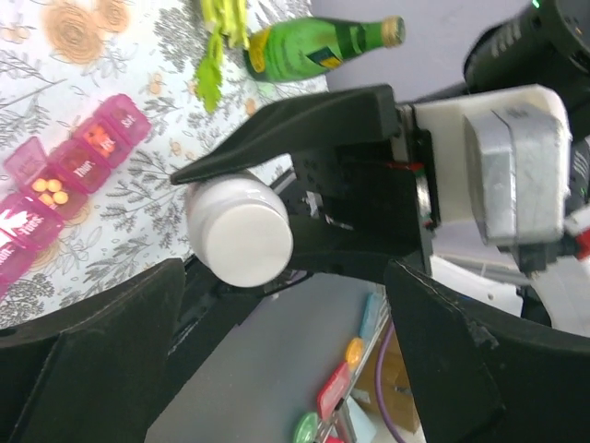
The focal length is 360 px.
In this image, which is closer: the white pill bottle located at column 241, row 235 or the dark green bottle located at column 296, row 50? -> The white pill bottle
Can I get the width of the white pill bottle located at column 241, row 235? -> 47 mm
